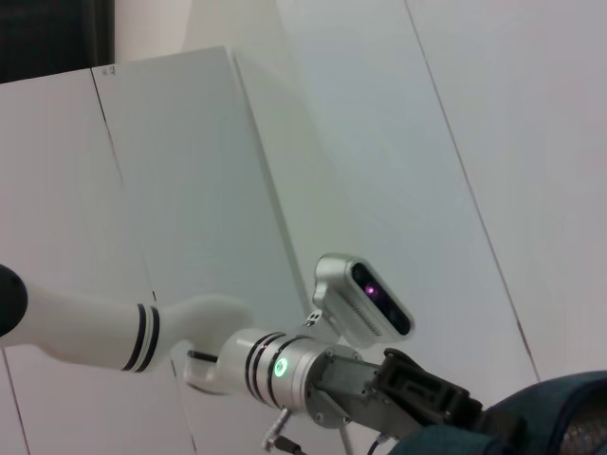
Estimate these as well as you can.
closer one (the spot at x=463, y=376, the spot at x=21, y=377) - The spot at x=463, y=376.
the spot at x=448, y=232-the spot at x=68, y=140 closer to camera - The spot at x=448, y=232.
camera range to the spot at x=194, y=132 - 1456 mm.
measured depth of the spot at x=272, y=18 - 1137 mm.
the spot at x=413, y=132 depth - 781 mm.
